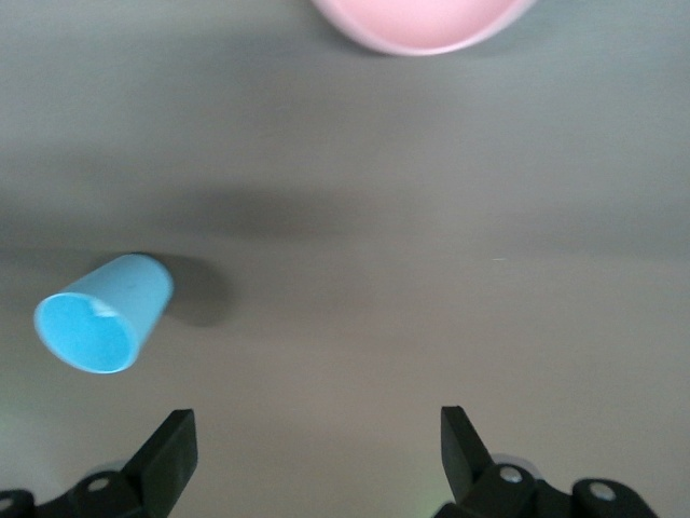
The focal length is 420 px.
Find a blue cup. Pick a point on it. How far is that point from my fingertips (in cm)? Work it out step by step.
Where the fingertips would meet: pixel (320, 412), depth: about 16.4 cm
Blue cup: pixel (94, 324), depth: about 35.1 cm
Ahead = object depth - fingertip depth = 35.1 - 16.4 = 18.7 cm
Right of the fingertips: about -20.4 cm
Down from the fingertips: about -0.6 cm
Distance = sqrt(ahead^2 + right^2 + down^2) = sqrt(18.7^2 + (-20.4)^2 + (-0.6)^2) = 27.7 cm
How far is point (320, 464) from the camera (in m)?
0.489
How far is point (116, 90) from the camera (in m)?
0.305
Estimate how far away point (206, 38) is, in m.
0.282
